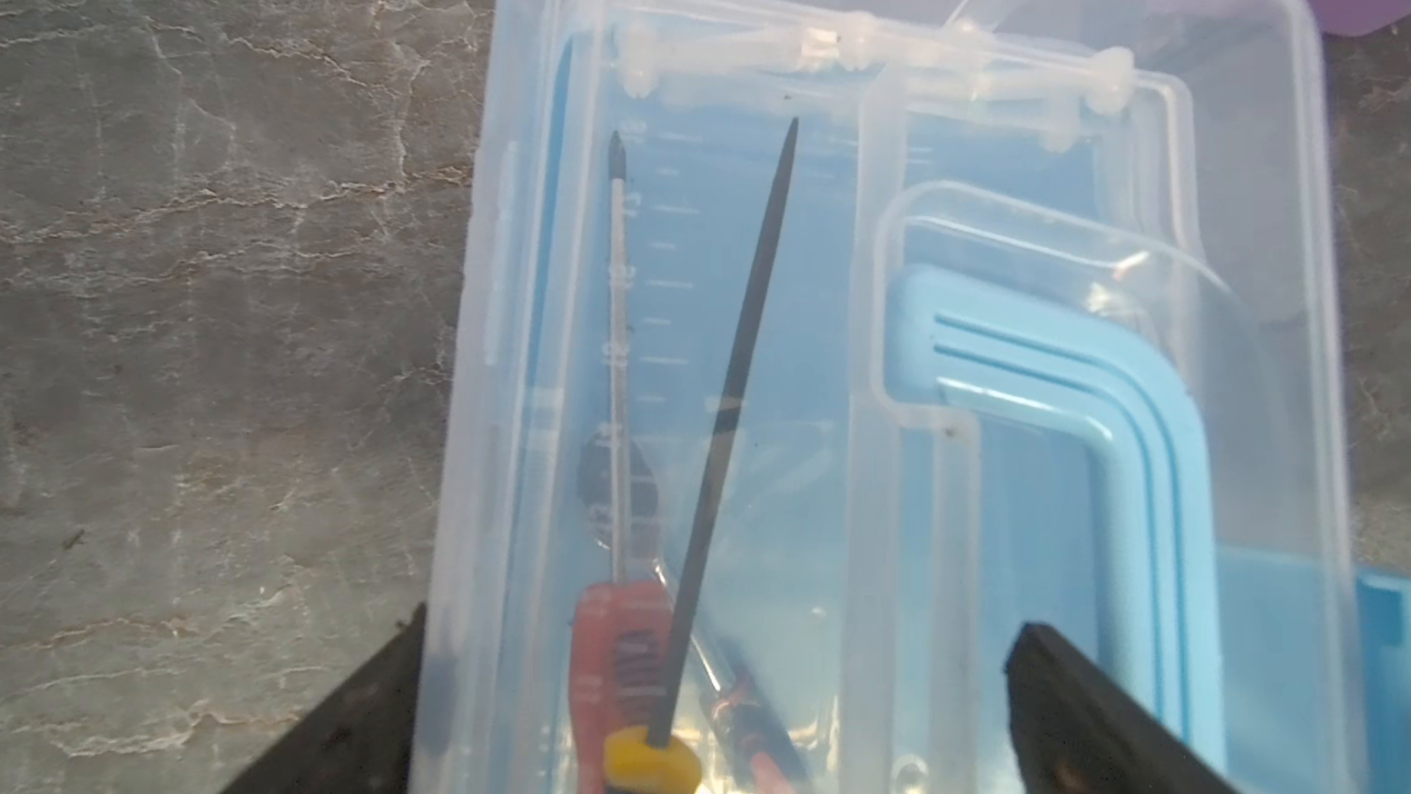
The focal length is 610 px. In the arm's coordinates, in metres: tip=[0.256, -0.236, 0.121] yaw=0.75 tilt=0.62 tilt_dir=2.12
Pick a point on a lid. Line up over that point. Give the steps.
Lid: pixel (1038, 422)
Going straight down, the gripper lands at: (657, 529)
Offset right in the image: about 0.051 m
Offset up in the image: about 0.034 m
Image right, in the arm's axes = (cos(yaw), sin(yaw)) = (cos(0.75), sin(0.75)) = (0.732, 0.682)
Image up, in the arm's axes = (-sin(yaw), cos(yaw)) = (-0.682, 0.732)
Move = offset right * image right + offset up * image up = 0.051 * (0.732, 0.682) + 0.034 * (-0.682, 0.732) = (0.014, 0.060) m
New position = tip + move = (0.256, -0.236) + (0.014, 0.060) = (0.270, -0.176) m
Distance to move = sqrt(0.014^2 + 0.060^2) = 0.062 m
Lined up to begin with (within 0.02 m)? 0.062 >= 0.02, so no
